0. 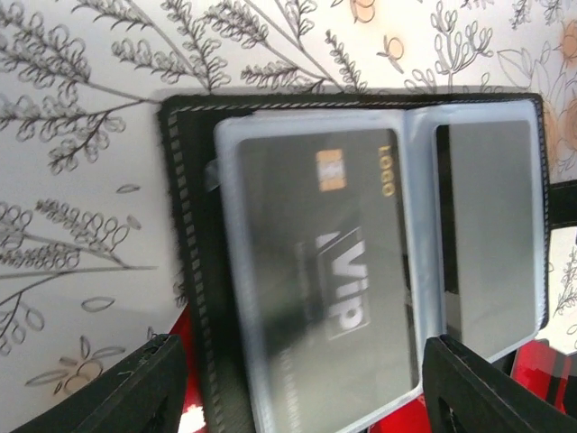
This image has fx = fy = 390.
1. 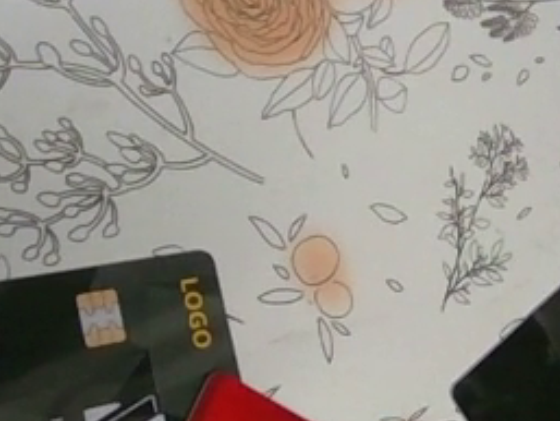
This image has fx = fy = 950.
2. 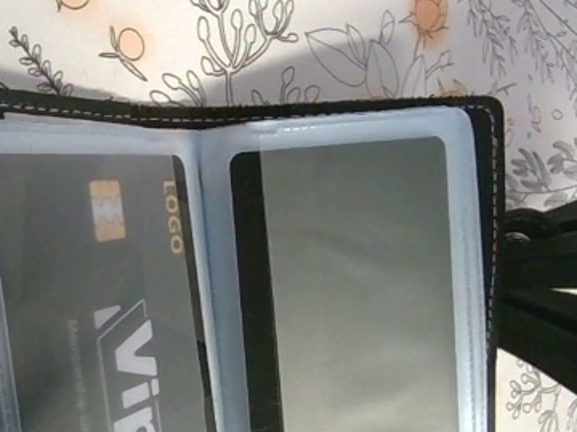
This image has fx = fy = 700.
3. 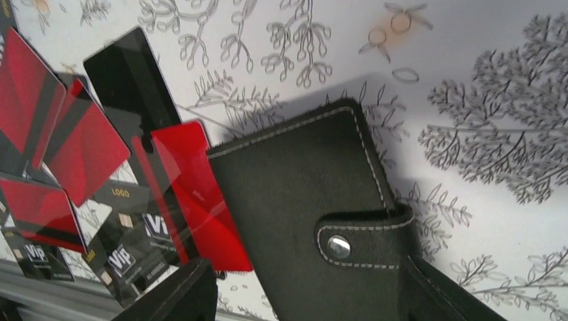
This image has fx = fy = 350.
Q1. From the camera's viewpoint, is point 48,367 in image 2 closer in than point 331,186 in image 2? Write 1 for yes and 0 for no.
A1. 1

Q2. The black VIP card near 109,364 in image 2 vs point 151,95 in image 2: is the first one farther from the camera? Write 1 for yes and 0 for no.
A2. 0

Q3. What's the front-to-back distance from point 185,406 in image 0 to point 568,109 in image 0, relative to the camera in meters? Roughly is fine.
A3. 0.08

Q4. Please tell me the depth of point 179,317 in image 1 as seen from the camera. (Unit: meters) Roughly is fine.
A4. 0.20

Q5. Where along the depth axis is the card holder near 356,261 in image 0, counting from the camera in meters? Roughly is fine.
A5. 0.11

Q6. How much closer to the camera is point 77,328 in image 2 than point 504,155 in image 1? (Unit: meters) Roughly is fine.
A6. 0.14

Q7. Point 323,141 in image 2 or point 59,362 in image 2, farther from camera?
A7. point 323,141 in image 2

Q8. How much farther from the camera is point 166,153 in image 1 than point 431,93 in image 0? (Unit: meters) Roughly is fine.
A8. 0.07

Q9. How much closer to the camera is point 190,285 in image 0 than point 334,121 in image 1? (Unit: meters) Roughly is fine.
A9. 0.13

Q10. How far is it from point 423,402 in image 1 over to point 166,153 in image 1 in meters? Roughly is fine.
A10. 0.08

